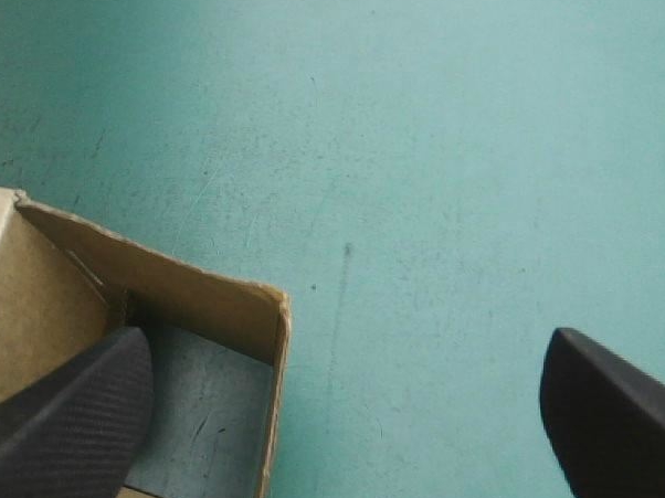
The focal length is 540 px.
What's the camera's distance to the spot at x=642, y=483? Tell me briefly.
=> Close to 87 mm.
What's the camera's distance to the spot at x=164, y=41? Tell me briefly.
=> Close to 435 mm.
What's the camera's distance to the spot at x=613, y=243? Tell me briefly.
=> Close to 429 mm.
